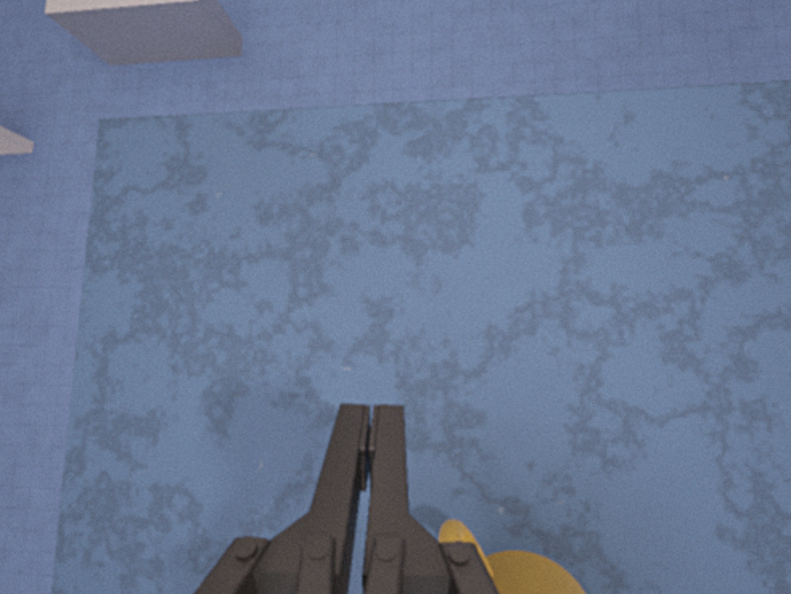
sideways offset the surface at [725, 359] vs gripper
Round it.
18 centimeters right
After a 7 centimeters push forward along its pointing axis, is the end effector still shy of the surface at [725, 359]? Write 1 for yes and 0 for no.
1
